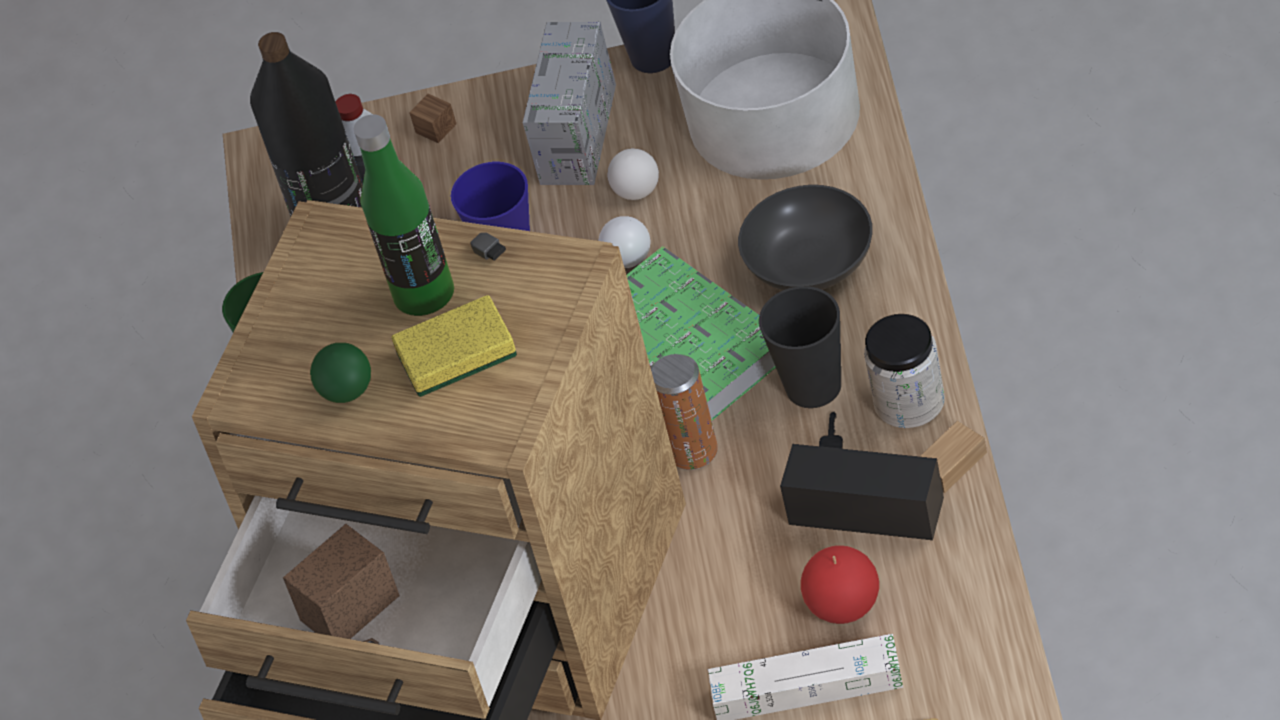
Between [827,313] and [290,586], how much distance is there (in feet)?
2.255

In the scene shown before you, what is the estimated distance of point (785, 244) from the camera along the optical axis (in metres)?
4.032

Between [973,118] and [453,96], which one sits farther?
[973,118]

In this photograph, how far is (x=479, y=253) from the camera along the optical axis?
354.3cm

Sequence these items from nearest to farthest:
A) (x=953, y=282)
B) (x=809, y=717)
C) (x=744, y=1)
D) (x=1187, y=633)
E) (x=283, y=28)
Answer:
(x=809, y=717)
(x=744, y=1)
(x=1187, y=633)
(x=953, y=282)
(x=283, y=28)

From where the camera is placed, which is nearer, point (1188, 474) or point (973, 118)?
point (1188, 474)

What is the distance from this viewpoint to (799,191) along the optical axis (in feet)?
13.231

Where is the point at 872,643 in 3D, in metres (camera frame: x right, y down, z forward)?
(0.228, 0.278, 3.636)

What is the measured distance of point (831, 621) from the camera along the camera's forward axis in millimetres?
3674

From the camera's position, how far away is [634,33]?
13.724 ft

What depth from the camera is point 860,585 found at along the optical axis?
365.2 cm

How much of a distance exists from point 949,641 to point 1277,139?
153.4 centimetres

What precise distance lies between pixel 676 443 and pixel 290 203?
0.554 meters

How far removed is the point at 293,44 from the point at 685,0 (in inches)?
22.87

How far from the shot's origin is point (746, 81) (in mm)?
4201

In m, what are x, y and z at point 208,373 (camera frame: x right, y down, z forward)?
(-0.586, 0.018, 5.031)

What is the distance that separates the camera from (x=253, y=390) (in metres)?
3.487

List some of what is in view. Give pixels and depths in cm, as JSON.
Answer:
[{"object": "jar", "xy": [904, 371], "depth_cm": 377.6}, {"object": "box", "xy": [805, 678], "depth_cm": 362.3}]
